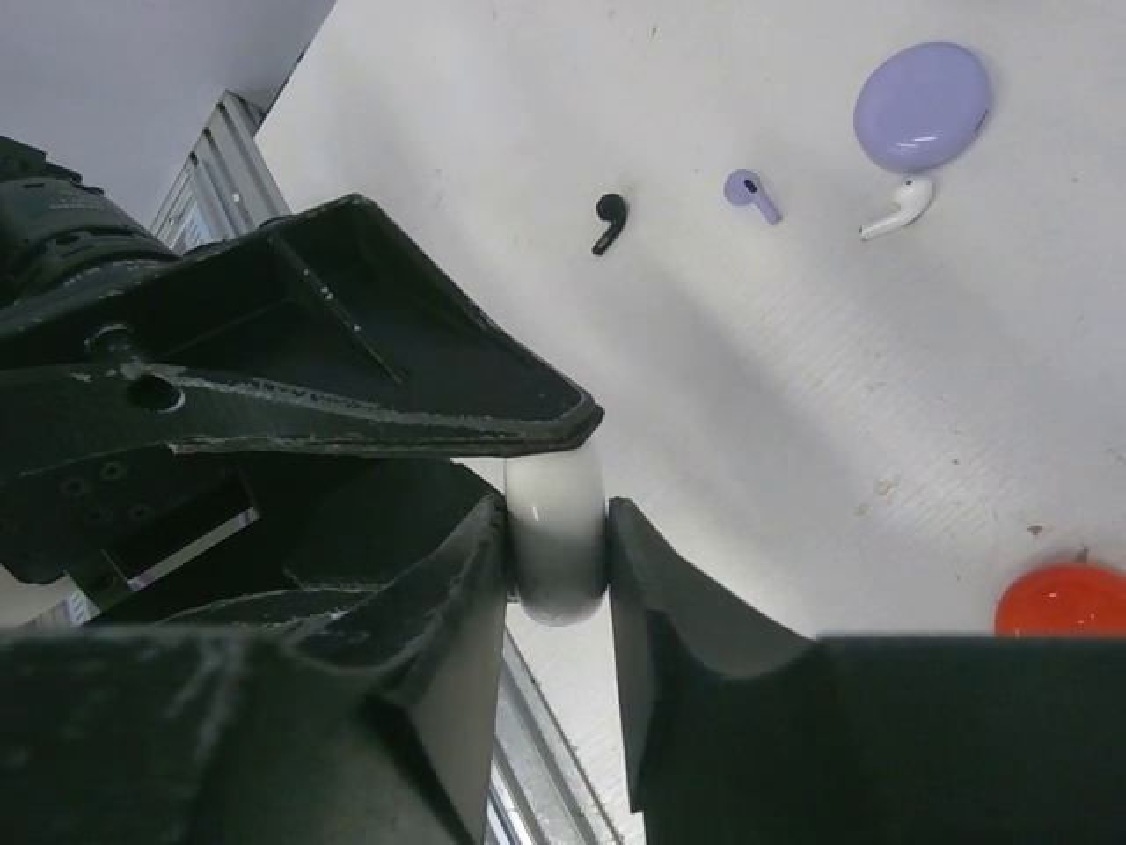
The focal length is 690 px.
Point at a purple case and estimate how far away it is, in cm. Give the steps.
Location: (924, 104)
Opposite edges: (891, 59), (956, 156)
Span in the image = √((956 − 891)² + (156 − 59)²) = 117 px
Real span ≈ 4.8 cm
Distance from the camera = focal length × real span / span in the image = 690 × 4.8 / 117 = 28.3 cm
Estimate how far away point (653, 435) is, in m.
0.342
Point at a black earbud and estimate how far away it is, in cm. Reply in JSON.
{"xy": [611, 210], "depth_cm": 35.8}
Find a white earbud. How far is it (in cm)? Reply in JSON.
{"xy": [912, 194], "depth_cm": 27.6}
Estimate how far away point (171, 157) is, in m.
0.658
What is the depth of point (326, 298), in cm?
14.6
